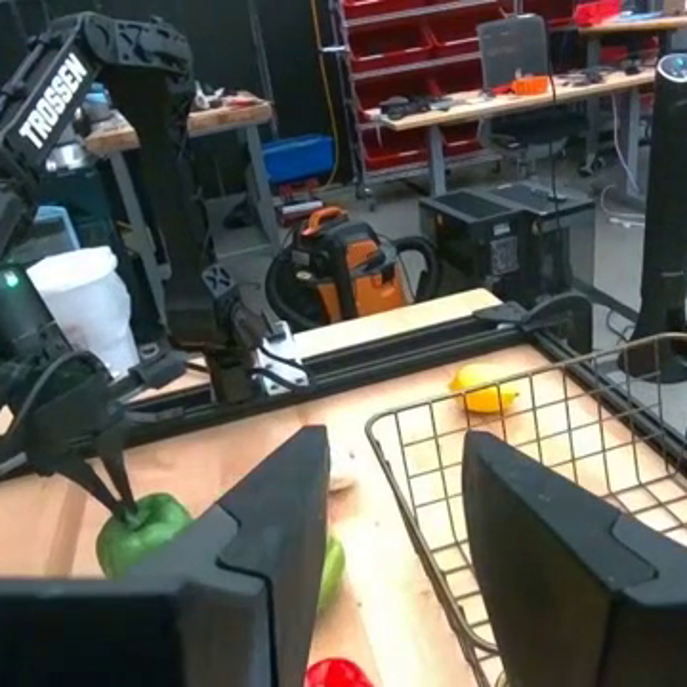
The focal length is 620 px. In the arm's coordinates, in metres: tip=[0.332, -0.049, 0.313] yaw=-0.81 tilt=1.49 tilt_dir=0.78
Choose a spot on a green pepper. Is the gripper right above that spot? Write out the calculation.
Green pepper: pixel (142, 527)
Going straight down, the gripper lands: below the picture
Error right in the picture ≈ -0.213 m
Error up in the picture ≈ 0.273 m
Picture right, in the arm's axes = (cos(yaw), sin(yaw)) = (cos(-0.81), sin(-0.81)) = (0.689, -0.724)
Picture up, in the arm's axes = (-sin(yaw), cos(yaw)) = (0.724, 0.689)
Move = error right × picture right + error up × picture up = -0.213 × (0.689, -0.724) + 0.273 × (0.724, 0.689) = (0.051, 0.342) m
Target = tip + move = (0.332, -0.049) + (0.051, 0.342) = (0.383, 0.293) m
Distance to move = √(0.051² + 0.342²) = 0.346 m
Lined up (within 0.02 m)? 0.346 ≥ 0.02, so no
